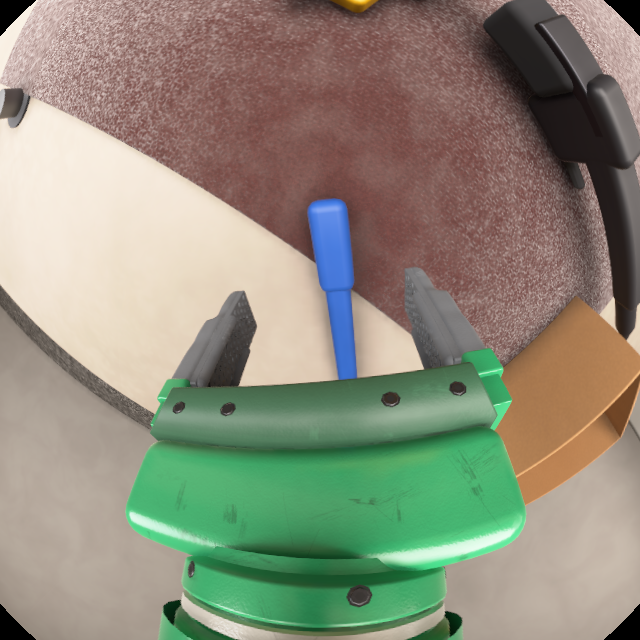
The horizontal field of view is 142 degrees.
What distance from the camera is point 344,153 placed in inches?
8.33

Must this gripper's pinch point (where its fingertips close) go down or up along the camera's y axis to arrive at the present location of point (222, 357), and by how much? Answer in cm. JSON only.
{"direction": "down", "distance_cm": 3.0}

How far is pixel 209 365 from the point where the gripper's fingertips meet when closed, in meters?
0.080

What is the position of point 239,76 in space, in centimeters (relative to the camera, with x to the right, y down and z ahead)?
(-7.9, -23.8, 16.3)

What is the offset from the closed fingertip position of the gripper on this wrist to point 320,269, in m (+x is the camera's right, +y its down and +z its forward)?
(-0.003, -0.038, 0.104)

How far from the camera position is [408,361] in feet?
1.191

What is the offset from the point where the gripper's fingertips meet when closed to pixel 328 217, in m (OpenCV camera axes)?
(0.004, -0.081, 0.069)

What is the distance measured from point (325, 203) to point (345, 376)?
0.229 metres

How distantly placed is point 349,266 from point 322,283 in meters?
0.034

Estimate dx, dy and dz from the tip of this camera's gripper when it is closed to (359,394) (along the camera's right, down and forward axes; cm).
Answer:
(0.6, 3.1, -9.0)

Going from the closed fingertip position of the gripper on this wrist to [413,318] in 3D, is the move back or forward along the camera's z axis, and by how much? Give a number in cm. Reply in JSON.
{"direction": "back", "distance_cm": 2.1}

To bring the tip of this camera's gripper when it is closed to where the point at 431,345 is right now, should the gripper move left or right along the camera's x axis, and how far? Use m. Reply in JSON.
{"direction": "right", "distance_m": 0.045}

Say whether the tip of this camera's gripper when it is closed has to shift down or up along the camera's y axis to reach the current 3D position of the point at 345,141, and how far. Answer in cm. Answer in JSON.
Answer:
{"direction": "up", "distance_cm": 15.8}

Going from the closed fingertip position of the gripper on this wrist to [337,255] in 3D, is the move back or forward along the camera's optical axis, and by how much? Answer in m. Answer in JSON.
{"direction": "forward", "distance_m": 0.091}

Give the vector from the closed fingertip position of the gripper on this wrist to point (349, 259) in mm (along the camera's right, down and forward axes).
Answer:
(26, -47, 97)

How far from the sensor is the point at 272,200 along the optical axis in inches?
9.40

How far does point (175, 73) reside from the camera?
15.0 cm

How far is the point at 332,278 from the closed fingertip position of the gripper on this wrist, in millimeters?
111

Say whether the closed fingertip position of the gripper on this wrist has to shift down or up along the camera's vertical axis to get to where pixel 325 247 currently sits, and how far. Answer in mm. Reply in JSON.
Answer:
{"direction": "up", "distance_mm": 57}

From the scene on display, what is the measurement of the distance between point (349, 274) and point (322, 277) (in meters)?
0.028
